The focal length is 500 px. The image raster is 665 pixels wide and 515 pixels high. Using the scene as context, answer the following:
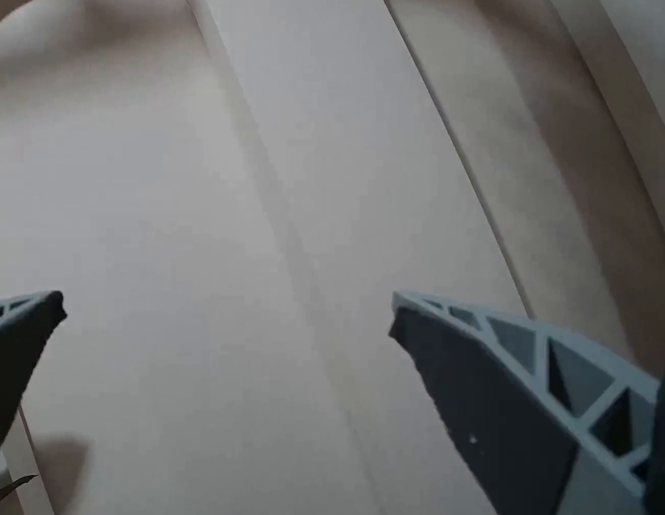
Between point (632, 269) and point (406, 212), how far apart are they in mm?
944

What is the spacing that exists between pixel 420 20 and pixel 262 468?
56.66 inches

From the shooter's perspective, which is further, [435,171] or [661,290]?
[661,290]

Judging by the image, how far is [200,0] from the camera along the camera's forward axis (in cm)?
123.5

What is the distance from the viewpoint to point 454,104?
63.23 inches

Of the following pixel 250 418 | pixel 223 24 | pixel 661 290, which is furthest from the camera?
pixel 661 290

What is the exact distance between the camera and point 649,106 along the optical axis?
1.618 meters

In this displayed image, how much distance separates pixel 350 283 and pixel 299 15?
0.730 m

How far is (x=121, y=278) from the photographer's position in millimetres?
1263

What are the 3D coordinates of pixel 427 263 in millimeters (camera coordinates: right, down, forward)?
(242, 19, 1325)

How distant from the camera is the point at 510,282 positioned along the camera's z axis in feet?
4.518

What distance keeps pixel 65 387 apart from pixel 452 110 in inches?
54.86

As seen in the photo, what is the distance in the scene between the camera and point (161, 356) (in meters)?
1.282

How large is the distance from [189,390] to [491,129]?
1215mm

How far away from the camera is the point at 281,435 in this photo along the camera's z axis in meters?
1.354

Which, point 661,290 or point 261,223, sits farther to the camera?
point 661,290

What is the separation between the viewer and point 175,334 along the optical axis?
1.295 meters

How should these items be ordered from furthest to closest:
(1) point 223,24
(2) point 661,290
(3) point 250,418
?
1. (2) point 661,290
2. (3) point 250,418
3. (1) point 223,24

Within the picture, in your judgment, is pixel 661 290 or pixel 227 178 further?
pixel 661 290

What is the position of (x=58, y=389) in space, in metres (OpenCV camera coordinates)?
(-0.684, 0.357, 1.204)

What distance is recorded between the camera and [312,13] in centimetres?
128.8

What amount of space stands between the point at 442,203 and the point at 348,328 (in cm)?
40.8

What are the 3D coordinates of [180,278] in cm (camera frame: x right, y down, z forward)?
(-39.5, 6.6, 130.5)
